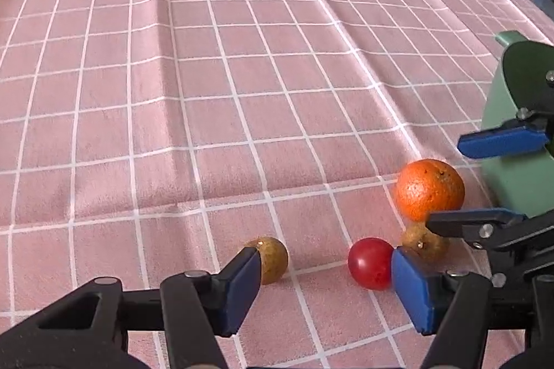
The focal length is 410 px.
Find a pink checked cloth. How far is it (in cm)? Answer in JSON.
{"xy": [128, 118], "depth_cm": 25.0}
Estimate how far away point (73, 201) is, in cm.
20.2
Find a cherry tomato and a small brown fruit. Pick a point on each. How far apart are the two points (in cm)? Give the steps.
Cherry tomato: pixel (371, 255), depth ≈ 20.8 cm
Small brown fruit: pixel (273, 252), depth ≈ 19.5 cm
Offset across the image ≈ 4.9 cm
Depth offset = 20.8 − 19.5 = 1.3 cm
Total distance = √(offset across the image² + depth offset²) = √(4.9² + 1.3²) = 5.1 cm
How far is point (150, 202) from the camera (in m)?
0.216
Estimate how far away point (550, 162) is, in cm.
20.5
